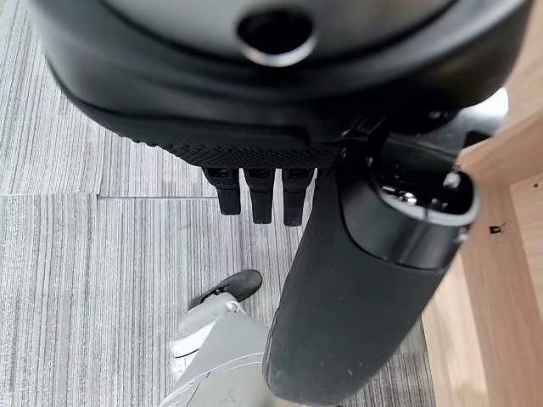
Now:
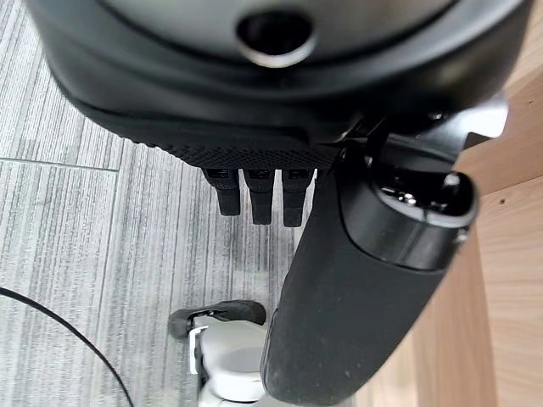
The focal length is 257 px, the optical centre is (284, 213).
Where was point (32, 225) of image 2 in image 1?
[179, 238]
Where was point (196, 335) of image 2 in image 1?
hidden
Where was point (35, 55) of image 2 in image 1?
hidden
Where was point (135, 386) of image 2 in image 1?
hidden
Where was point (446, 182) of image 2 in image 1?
on the gripper
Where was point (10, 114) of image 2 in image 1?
[147, 157]
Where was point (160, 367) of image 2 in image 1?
hidden
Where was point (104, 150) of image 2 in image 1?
hidden
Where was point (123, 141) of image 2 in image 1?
hidden
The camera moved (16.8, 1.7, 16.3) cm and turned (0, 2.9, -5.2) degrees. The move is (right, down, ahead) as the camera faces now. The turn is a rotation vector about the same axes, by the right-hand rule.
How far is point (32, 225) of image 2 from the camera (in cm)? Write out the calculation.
Match in image 1: (179, 238)
Lens distortion: small
With the camera's turn undone = (179, 238) rotated by (0, -2.9, 5.2) degrees = (162, 228)
Parallax in x = 162 − 32 = 130 px
Pixels from centre = 162 − 284 = -122 px
Depth = (focal length × move right − pixels from centre × move ahead) ÷ parallax = (257 × 16.8 − (-122) × 16.3) ÷ 130 = (4317.6 − (-1988.6)) ÷ 130 = 6306.2 ÷ 130 = 48.5 cm
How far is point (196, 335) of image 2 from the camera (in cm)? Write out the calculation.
Match in image 1: hidden, so can't triangulate
Estimated depth ≈ 41.5 cm
